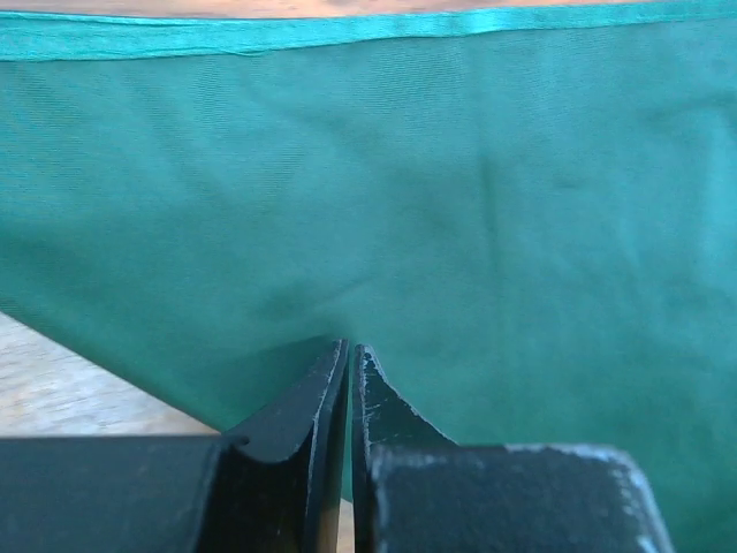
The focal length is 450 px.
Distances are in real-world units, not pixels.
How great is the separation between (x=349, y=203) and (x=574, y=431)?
0.464 ft

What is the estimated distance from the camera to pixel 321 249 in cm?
15.5

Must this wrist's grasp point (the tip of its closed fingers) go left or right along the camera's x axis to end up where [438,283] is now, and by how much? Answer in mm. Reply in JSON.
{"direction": "right", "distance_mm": 32}

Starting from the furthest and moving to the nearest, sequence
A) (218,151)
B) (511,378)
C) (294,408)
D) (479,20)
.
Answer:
1. (511,378)
2. (479,20)
3. (218,151)
4. (294,408)

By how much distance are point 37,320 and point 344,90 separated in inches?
4.76

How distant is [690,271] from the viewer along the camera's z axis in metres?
0.205

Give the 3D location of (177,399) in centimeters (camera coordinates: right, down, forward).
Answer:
(-6.5, 3.9, 14.6)

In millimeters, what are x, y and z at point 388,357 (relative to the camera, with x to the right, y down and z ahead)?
(5, 29, 166)

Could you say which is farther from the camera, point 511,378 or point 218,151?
point 511,378

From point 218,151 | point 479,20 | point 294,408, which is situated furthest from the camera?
point 479,20

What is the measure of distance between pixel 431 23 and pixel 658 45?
10.5 cm

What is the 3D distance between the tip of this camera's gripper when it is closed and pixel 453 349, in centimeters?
4.7

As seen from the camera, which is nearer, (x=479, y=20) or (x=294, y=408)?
(x=294, y=408)

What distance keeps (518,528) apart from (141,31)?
0.161 metres

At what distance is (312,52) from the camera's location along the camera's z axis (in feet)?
0.491

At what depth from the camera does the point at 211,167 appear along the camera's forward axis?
14.3 cm

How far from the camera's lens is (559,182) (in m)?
0.181

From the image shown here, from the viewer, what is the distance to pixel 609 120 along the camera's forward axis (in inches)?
7.30

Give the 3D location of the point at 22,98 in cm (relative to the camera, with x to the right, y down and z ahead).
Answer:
(-10.2, -5.2, 12.8)

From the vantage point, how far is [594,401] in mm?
199

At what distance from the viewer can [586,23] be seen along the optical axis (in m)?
0.178

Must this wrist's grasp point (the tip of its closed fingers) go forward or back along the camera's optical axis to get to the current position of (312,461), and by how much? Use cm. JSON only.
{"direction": "back", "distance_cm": 8.8}

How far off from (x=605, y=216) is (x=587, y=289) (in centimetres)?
3.2

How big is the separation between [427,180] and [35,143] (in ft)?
0.406

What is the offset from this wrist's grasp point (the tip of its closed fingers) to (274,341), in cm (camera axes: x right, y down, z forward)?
(-2.6, -0.4, 0.4)

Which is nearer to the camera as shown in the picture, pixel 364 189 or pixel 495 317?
pixel 364 189

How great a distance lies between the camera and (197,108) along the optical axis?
0.463ft
